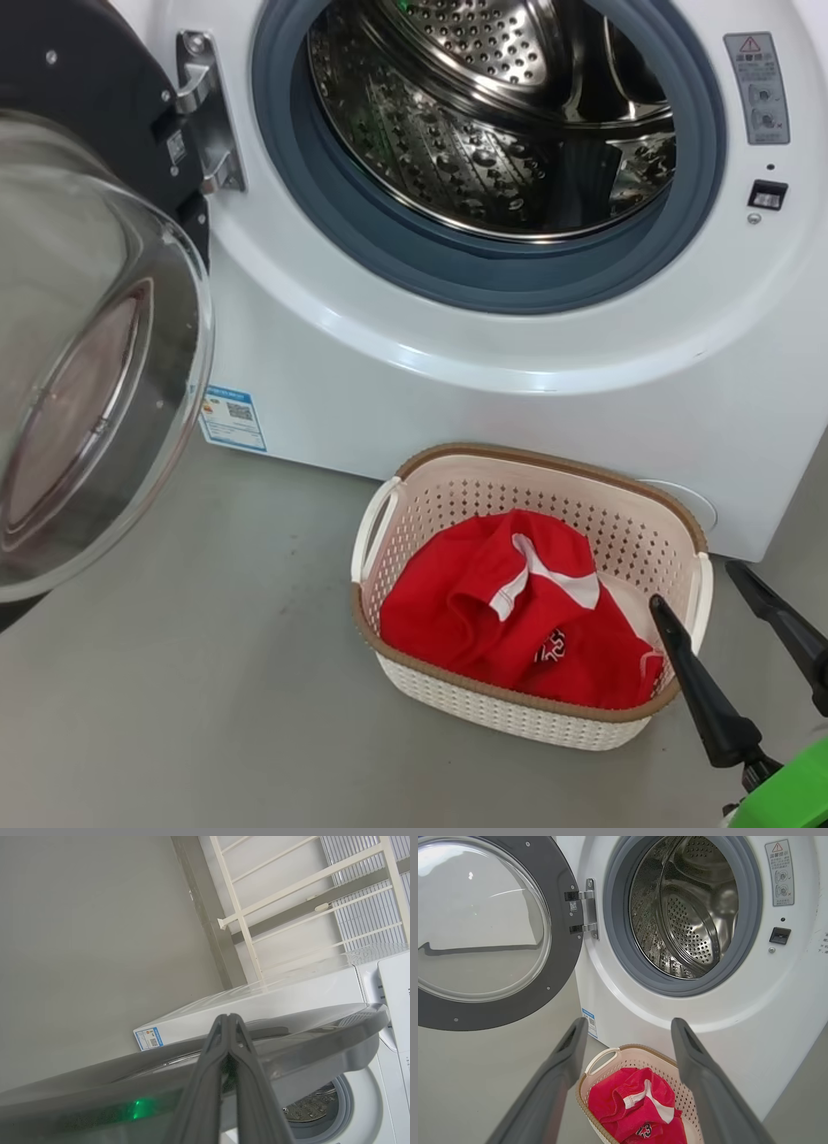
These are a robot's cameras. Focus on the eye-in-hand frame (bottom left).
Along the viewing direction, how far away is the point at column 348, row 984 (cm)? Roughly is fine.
33 centimeters, roughly.
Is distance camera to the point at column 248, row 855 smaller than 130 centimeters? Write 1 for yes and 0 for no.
1
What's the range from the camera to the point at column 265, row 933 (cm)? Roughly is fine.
It's about 97 centimeters away.
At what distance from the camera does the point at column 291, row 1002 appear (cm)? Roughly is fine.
I'd estimate 40 centimeters.
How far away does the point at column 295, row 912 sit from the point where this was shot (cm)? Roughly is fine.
Roughly 87 centimeters from the viewpoint.
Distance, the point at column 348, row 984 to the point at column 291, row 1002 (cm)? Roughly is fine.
11 centimeters
